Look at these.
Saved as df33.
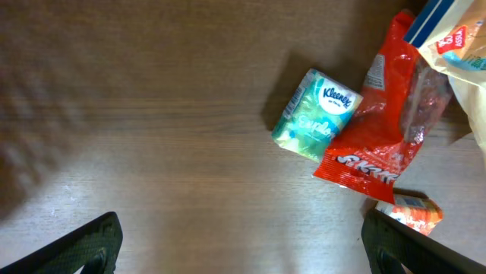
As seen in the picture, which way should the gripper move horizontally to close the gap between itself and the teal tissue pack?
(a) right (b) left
a
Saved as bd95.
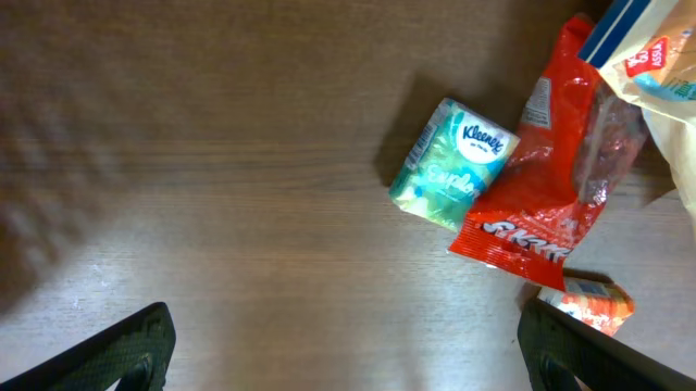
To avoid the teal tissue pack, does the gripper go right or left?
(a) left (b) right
a
